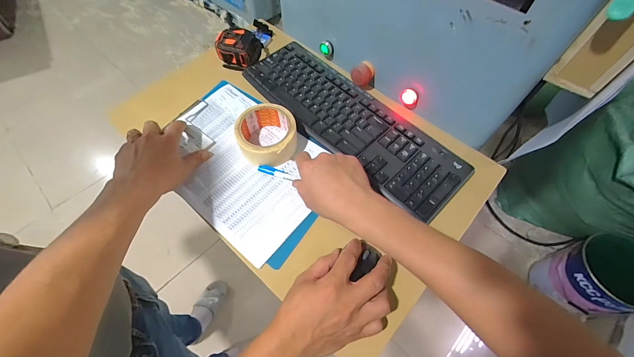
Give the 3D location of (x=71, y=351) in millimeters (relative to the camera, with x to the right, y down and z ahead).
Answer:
(-180, 127, 207)

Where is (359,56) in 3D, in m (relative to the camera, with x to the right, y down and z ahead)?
(0.084, -0.244, 0.563)

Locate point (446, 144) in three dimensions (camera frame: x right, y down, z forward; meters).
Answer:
(0.222, -0.058, 0.482)

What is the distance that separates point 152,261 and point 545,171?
6.555 ft

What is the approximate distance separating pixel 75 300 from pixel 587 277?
1594 millimetres

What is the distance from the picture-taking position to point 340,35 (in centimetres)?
56.7

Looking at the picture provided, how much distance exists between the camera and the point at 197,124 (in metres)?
0.509

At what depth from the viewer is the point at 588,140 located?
118.1 centimetres

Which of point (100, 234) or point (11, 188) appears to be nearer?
point (100, 234)

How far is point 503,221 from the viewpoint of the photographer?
1.552m

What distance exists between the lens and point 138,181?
339 millimetres

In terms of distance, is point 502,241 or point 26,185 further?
point 26,185

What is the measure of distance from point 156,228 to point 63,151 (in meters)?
1.174

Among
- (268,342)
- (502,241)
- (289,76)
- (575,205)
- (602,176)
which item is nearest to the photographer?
(268,342)

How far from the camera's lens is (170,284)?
1.381 m

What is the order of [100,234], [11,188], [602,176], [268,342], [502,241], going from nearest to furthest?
[100,234] → [268,342] → [602,176] → [502,241] → [11,188]

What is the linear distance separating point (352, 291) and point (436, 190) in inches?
8.17

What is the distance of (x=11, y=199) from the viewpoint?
175.8 centimetres

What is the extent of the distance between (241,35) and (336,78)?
0.218 metres

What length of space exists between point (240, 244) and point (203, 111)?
0.265m

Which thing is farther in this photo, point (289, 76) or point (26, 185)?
point (26, 185)

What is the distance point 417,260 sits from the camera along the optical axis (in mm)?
302

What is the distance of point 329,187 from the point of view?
35.3 cm
